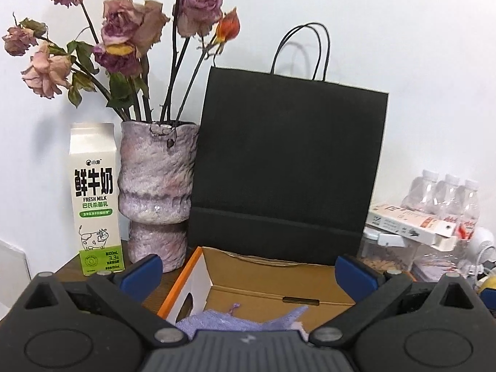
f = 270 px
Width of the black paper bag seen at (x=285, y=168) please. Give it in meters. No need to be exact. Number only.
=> 0.25
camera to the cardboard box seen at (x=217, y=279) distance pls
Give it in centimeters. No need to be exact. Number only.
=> 39
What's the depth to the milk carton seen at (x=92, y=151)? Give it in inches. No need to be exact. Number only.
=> 13
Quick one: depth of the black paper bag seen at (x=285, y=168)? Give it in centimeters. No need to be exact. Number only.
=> 36
